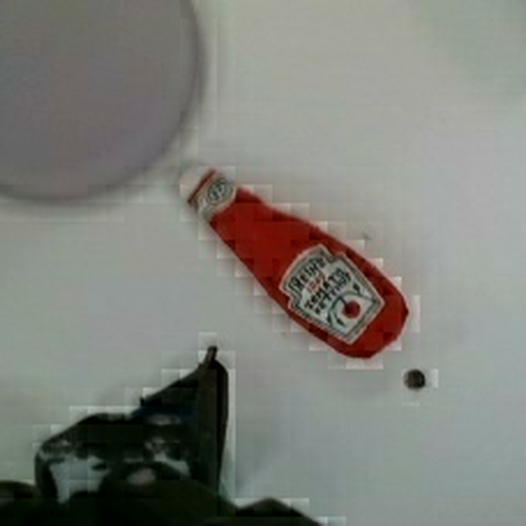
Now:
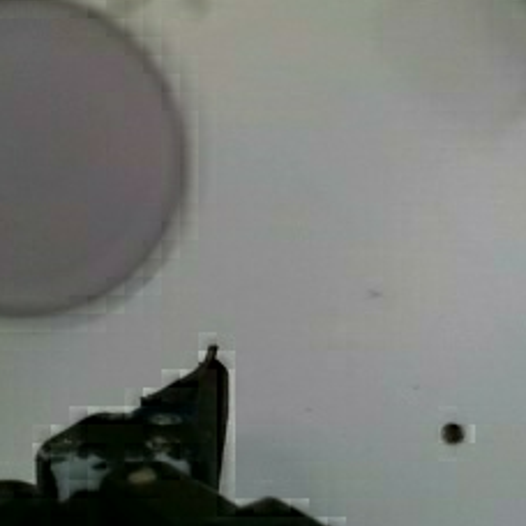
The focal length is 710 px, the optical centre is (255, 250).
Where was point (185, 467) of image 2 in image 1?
on the gripper
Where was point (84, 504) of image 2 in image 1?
on the gripper
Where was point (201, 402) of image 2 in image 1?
on the gripper
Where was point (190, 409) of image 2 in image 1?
on the gripper
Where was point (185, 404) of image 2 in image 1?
on the gripper
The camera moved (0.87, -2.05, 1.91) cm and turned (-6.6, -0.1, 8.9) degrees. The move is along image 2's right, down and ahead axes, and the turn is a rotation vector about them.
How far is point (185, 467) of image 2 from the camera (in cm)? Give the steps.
Same point in image 1: it moves with the camera, so can't triangulate
Depth ≈ 10.9 cm
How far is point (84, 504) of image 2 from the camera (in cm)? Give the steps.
Same point in image 1: it moves with the camera, so can't triangulate
Depth ≈ 10.3 cm
